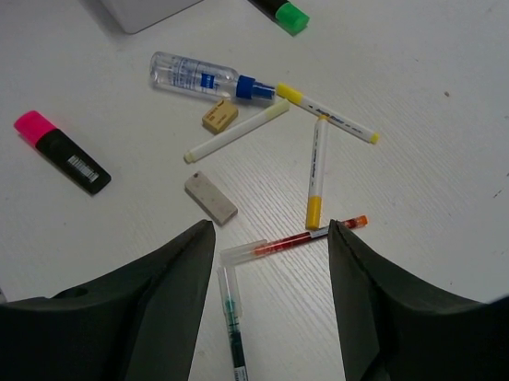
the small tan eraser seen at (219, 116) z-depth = 368 mm
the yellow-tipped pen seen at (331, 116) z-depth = 384 mm
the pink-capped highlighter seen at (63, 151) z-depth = 335 mm
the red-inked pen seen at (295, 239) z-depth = 335 mm
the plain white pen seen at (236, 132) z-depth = 367 mm
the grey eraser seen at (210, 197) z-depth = 339 mm
